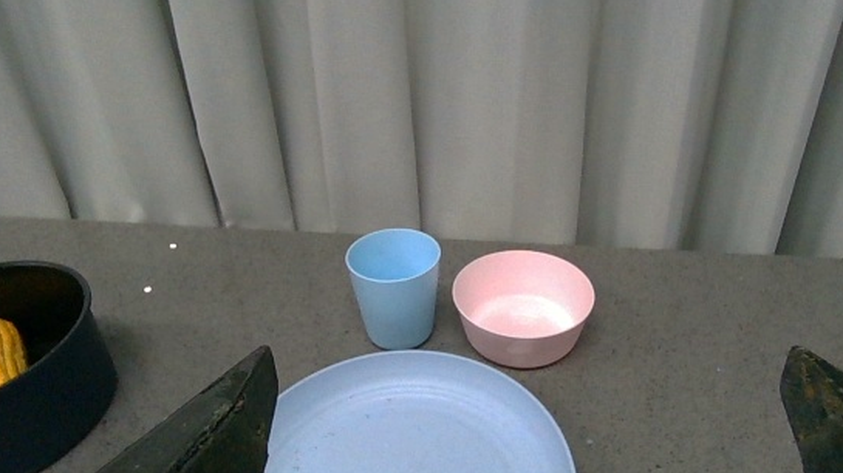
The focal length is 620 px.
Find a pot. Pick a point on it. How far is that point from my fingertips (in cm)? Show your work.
Where the fingertips would meet: at (514, 362), depth: about 10.0 cm
Pot: at (40, 387), depth: about 40.8 cm
Forward = object depth - fingertip depth = 40.8 - 10.0 = 30.8 cm
Right of the fingertips: about -29.3 cm
Down from the fingertips: about 8.7 cm
Straight-line distance = sqrt(forward^2 + right^2 + down^2) = sqrt(30.8^2 + (-29.3)^2 + 8.7^2) = 43.4 cm
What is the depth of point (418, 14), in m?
0.57
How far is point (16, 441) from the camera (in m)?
0.41
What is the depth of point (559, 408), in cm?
47.1
